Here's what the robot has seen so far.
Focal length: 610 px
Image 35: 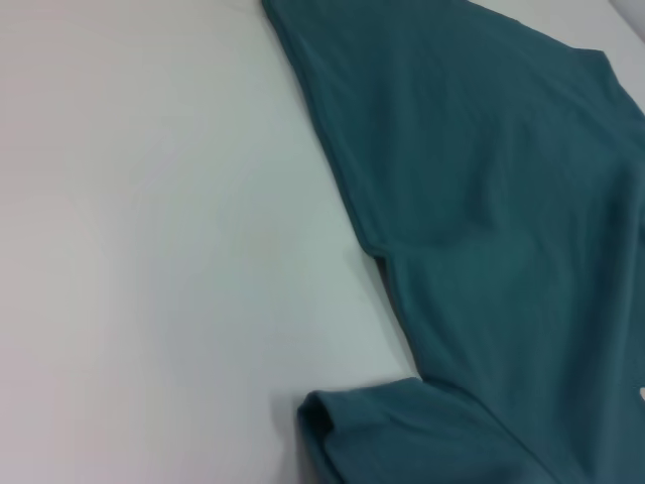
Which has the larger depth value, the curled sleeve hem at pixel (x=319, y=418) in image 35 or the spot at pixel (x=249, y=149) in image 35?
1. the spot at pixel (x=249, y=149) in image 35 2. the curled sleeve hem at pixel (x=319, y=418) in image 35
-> 1. the spot at pixel (x=249, y=149) in image 35
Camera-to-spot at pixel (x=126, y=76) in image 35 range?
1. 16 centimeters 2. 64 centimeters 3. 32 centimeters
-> 3. 32 centimeters
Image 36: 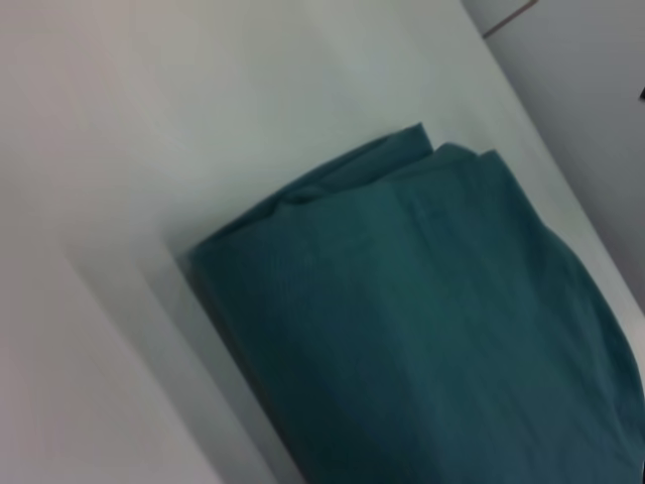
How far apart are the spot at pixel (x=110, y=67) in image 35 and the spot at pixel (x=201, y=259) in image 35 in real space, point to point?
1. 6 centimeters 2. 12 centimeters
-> 2. 12 centimeters
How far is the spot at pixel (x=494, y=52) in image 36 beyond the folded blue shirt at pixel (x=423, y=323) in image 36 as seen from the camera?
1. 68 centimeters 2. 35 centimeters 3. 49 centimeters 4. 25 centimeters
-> 3. 49 centimeters
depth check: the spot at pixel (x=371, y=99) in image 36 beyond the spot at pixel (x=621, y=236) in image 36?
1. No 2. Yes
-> 1. No
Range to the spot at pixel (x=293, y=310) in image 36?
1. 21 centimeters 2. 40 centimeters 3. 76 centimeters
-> 1. 21 centimeters
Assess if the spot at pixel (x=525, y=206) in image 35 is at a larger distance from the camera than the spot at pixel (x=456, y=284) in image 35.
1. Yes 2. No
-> 1. Yes
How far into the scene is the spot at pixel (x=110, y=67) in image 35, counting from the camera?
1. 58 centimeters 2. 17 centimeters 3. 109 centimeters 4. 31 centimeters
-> 4. 31 centimeters
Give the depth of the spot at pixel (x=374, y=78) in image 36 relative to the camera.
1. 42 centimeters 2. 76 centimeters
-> 1. 42 centimeters
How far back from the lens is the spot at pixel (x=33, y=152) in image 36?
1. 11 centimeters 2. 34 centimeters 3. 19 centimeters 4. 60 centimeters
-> 3. 19 centimeters
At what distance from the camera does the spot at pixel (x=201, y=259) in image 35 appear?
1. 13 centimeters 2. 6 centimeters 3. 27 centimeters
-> 3. 27 centimeters
